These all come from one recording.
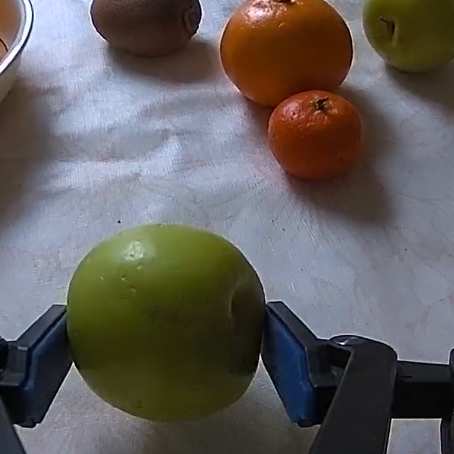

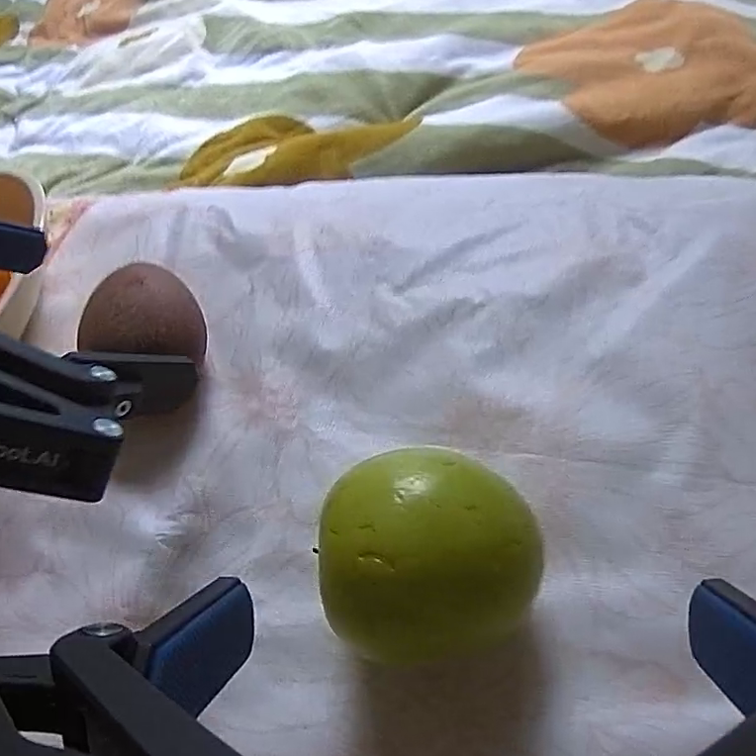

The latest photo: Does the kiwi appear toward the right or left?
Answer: left
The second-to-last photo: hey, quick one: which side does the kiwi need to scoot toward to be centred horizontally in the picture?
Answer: right
